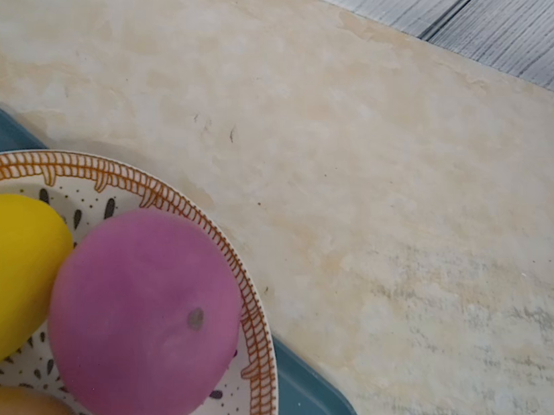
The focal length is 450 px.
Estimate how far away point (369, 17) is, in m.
0.475
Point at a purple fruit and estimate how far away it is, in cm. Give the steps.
Location: (146, 301)
Edges: (74, 249), (212, 388)
Size in pixels = sqrt((212 - 74)^2 + (388 - 249)^2) = 196 px
Real size: about 7.6 cm
Distance from the camera = focal length * real size / size in pixels = 450 * 7.6 / 196 = 17.4 cm
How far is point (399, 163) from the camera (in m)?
0.360
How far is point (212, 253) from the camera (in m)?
0.192
